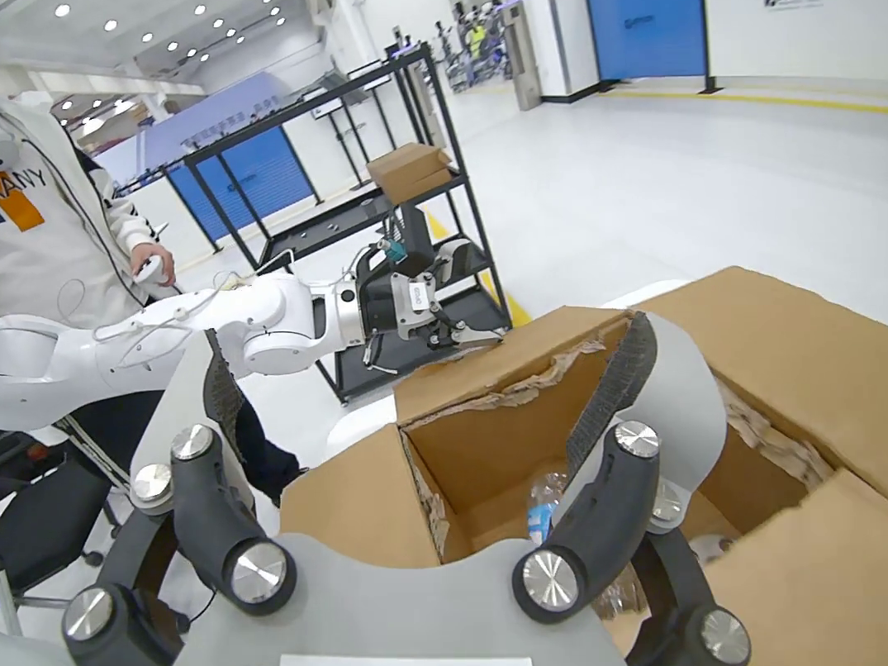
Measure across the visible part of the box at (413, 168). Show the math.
True span ≈ 24.5 cm
Edges: (378, 184), (445, 154)
Apparent span = √((445 − 378)² + (184 − 154)²) = 73 px
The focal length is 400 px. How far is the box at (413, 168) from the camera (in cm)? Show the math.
Depth = focal length × true span ÷ apparent span = 400 × 24.5 ÷ 73 = 134.2 cm
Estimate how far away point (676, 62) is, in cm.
300.7
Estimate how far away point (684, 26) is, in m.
2.807
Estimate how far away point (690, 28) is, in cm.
277.2
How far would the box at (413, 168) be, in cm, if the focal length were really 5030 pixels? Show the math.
Depth = focal length × true span ÷ apparent span = 5030 × 24.5 ÷ 73 = 1688.2 cm
